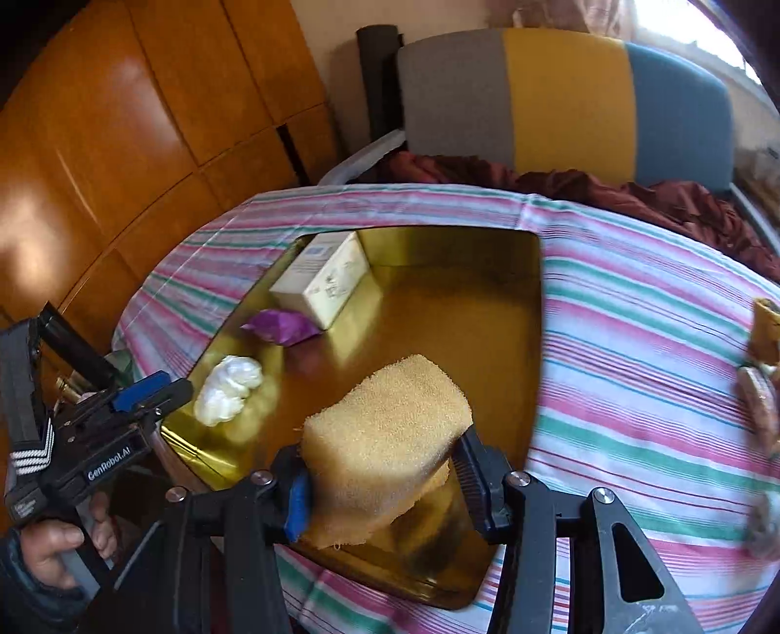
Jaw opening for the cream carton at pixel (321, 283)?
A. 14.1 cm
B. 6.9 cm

B. 6.9 cm

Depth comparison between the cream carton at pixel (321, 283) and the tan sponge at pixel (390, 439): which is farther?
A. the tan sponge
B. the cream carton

B. the cream carton

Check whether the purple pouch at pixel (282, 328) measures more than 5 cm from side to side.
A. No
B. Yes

A. No

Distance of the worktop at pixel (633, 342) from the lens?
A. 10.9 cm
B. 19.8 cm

B. 19.8 cm

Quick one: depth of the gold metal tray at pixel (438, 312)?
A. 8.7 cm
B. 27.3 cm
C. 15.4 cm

B. 27.3 cm

